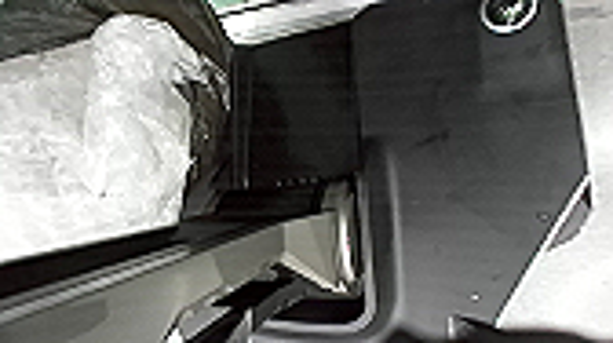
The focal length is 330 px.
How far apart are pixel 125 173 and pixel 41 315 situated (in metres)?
0.143

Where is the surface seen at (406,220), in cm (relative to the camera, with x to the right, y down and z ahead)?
(12.1, 5.9, 39.6)

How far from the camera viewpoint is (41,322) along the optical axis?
9.9cm

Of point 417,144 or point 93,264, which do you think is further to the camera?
point 417,144

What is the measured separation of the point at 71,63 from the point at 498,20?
0.413m

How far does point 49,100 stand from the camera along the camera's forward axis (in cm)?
23.5

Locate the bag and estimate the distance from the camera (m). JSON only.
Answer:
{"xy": [118, 136], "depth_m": 0.223}

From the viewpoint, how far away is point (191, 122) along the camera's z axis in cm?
27.2

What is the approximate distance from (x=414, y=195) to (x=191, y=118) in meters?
0.265

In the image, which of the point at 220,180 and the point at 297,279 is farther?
the point at 220,180

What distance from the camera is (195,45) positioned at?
28.8cm

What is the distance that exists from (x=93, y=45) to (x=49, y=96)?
0.048 metres

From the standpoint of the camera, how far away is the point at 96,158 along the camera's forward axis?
8.69 inches

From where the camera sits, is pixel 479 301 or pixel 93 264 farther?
pixel 479 301

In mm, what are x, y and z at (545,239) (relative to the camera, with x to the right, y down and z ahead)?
(254, 72, 349)

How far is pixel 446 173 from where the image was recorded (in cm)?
38.5

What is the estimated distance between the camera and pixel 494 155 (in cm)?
37.0

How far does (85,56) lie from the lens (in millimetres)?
244
